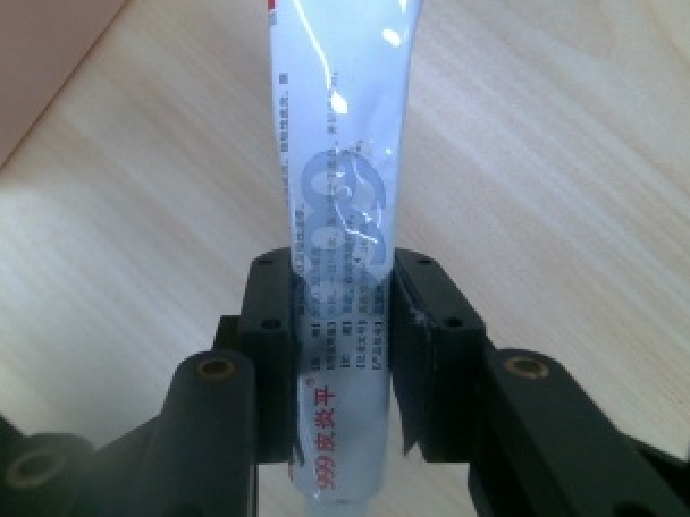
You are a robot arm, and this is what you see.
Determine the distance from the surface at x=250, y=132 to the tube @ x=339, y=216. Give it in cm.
8.5 cm

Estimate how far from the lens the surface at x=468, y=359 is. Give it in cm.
7.8 cm

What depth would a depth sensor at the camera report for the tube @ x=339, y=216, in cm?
8.7 cm

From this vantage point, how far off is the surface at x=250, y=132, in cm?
16.0 cm

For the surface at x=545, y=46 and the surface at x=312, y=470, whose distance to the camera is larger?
the surface at x=545, y=46

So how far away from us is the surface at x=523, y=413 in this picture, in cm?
6.4 cm

